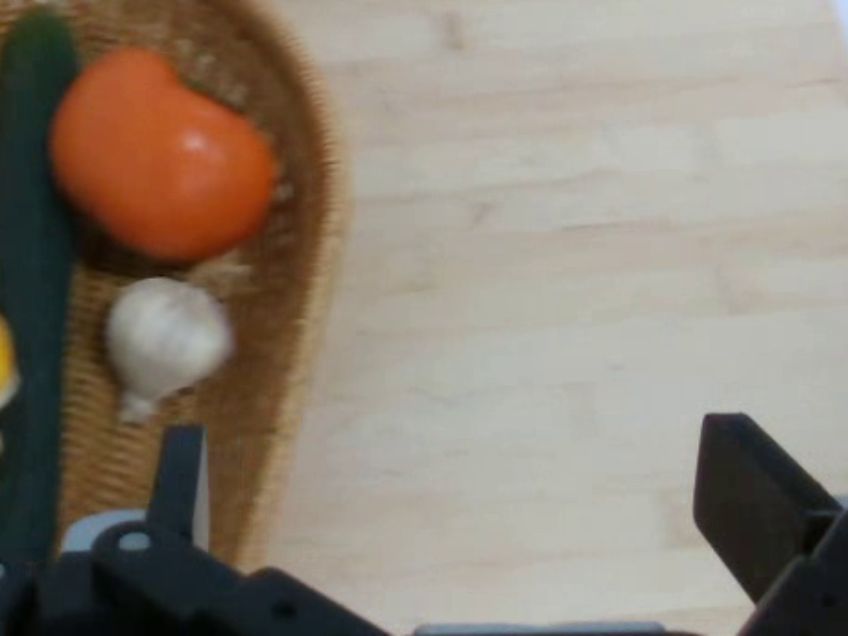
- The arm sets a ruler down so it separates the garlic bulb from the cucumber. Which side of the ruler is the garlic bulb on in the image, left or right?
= right
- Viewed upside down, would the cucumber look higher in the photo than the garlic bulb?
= no
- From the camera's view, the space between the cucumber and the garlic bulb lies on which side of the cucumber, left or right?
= right
